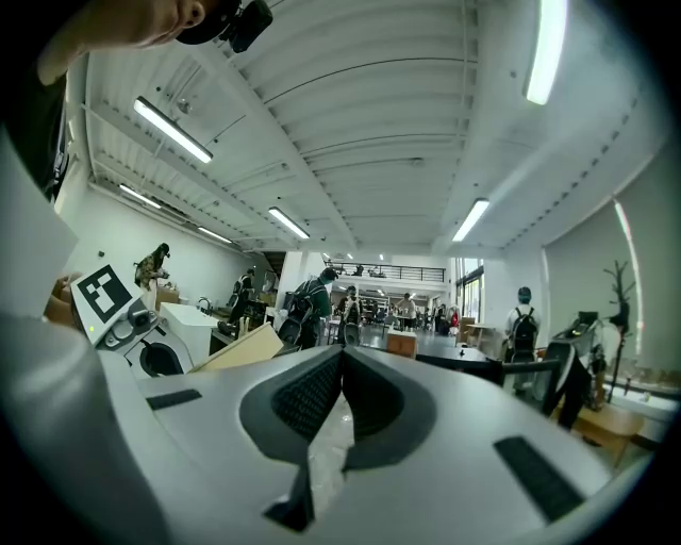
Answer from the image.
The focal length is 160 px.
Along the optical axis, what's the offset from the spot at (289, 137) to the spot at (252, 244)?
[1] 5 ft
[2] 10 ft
[2] 10 ft
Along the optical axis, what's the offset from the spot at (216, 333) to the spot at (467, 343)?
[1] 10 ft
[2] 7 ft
[2] 7 ft
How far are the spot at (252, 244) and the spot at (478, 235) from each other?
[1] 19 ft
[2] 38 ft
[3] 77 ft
[1] 19 ft
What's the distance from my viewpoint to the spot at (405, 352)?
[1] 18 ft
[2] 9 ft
[2] 9 ft
